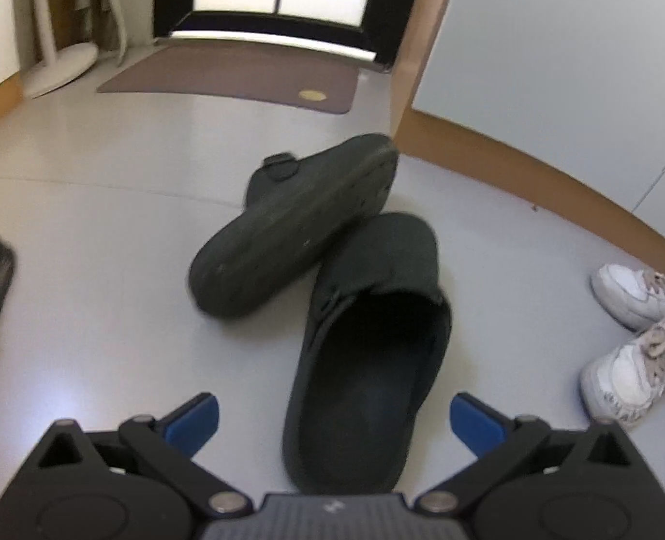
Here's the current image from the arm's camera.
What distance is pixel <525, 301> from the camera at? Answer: Approx. 41.4 cm.
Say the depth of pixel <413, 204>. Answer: Approx. 48.4 cm.
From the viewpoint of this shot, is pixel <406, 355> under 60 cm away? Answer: Yes.
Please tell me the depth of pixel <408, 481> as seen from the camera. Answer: Approx. 24.6 cm.
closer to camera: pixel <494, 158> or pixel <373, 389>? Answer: Pixel <373, 389>.
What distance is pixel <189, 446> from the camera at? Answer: Approx. 10.0 cm.
